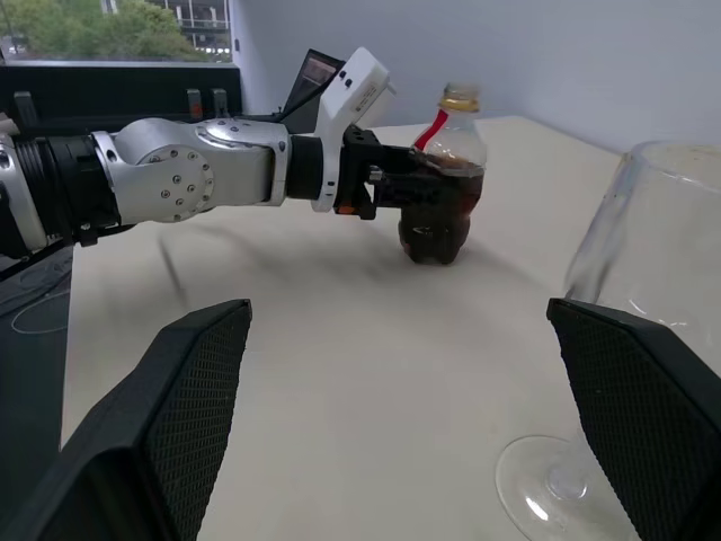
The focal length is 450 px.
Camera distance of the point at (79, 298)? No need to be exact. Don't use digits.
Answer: three hundred twenty-five millimetres
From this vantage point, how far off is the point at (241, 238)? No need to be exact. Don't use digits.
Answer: three hundred ninety-seven millimetres
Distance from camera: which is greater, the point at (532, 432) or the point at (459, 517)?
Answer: the point at (532, 432)
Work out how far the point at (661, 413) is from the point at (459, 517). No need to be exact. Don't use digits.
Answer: one hundred sixty-four millimetres
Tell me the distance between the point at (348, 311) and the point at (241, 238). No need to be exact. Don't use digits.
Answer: one hundred thirty-six millimetres
